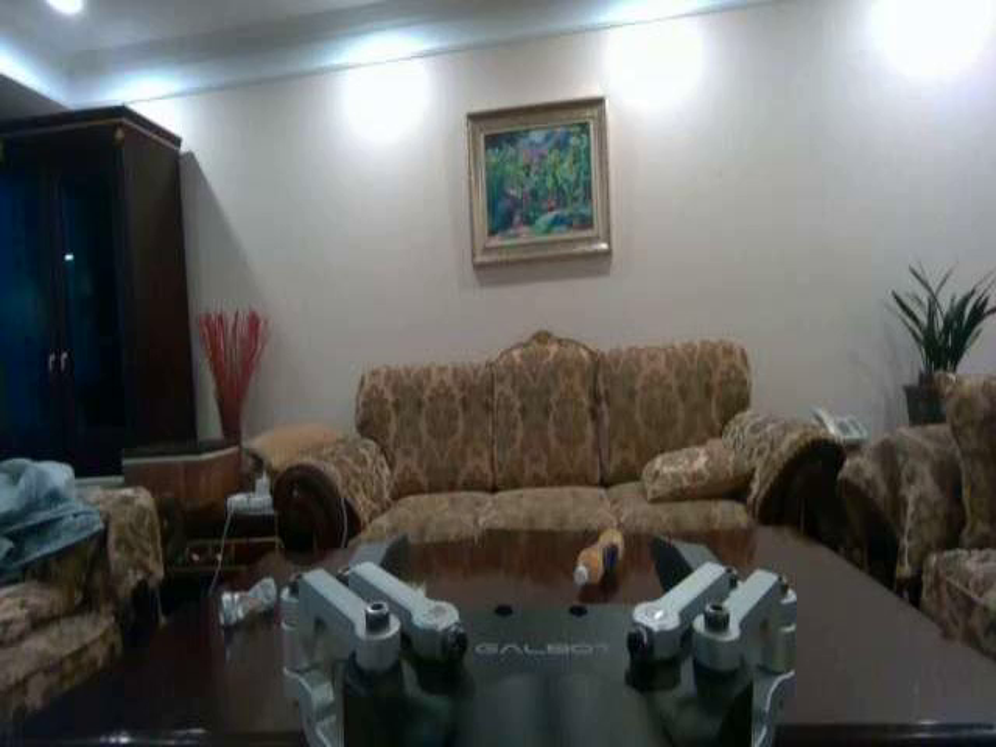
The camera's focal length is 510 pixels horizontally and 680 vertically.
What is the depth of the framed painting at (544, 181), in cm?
291.8
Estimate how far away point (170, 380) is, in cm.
295.7
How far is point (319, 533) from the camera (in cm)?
211.9
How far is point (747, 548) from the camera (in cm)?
139.1
